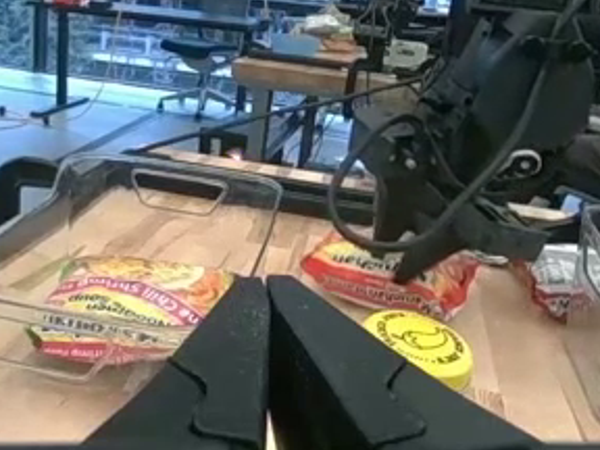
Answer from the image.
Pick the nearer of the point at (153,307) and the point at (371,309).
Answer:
The point at (153,307)
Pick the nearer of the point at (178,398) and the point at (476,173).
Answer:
The point at (178,398)
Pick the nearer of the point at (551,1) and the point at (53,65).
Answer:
The point at (551,1)
